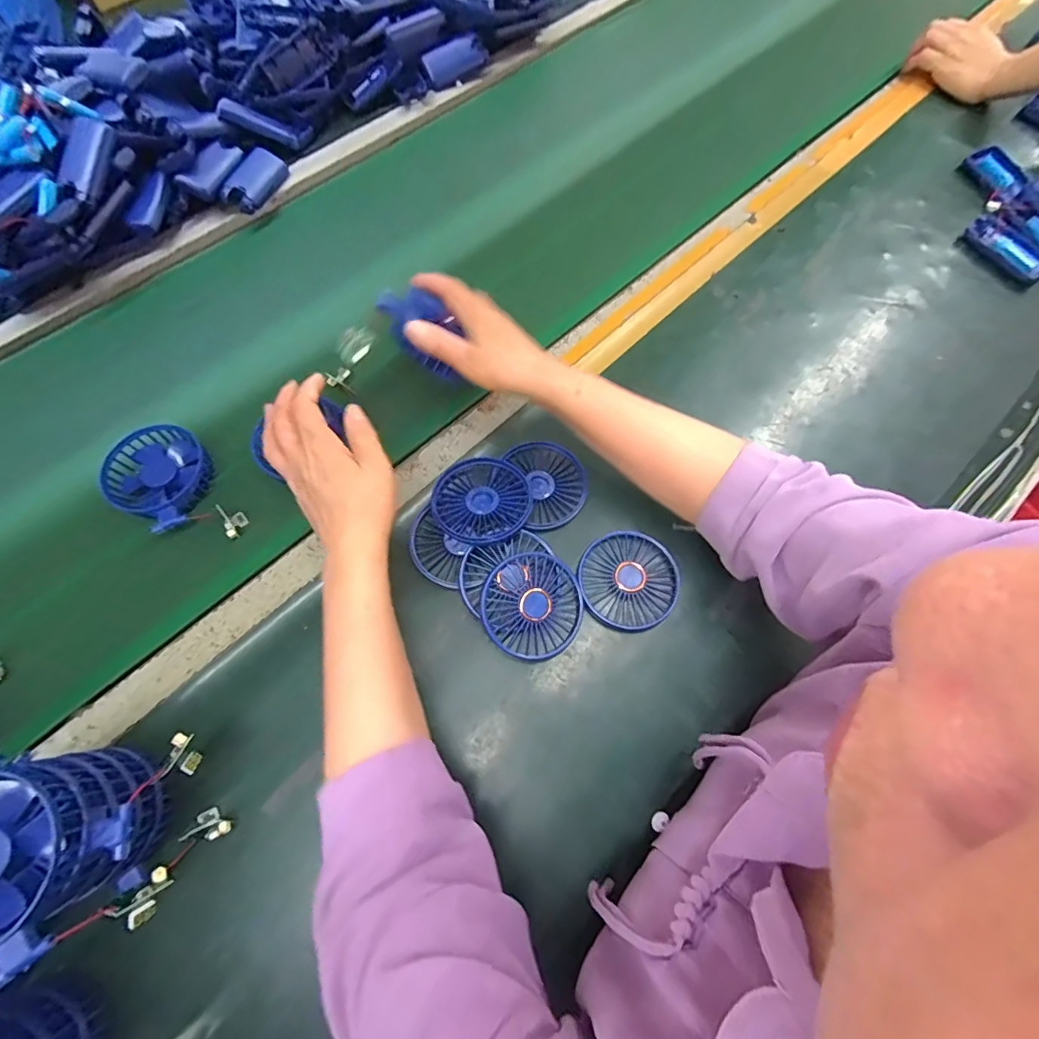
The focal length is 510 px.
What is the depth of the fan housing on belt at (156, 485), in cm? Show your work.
Opposite edges: (113, 447), (201, 500)
Real span ≈ 9.7 cm
Span in the image = sqrt((201 - 113)^2 + (500 - 447)^2) = 103 px
Depth = focal length * real span / span in the image = 510 * 9.7 / 103 = 48.0 cm
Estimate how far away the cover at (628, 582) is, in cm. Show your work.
Opposite edges: (577, 580), (679, 580)
Real span ≈ 9.2 cm
Span in the image = 679 - 577 = 102 px
Depth = focal length * real span / span in the image = 510 * 9.2 / 102 = 46.0 cm
